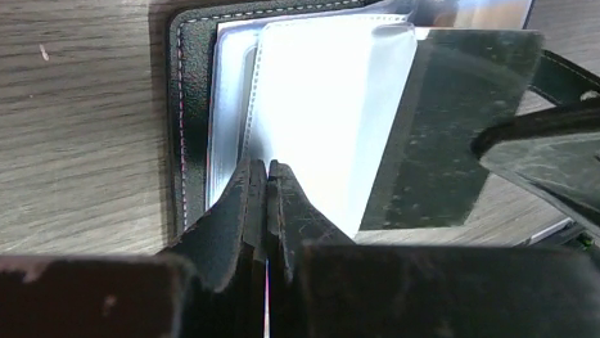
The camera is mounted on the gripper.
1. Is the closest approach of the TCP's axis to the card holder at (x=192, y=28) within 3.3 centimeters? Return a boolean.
false
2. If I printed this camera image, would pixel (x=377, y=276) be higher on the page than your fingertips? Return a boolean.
false
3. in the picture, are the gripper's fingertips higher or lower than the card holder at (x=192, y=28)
lower
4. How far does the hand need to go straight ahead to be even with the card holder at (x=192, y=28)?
roughly 1.3 centimeters
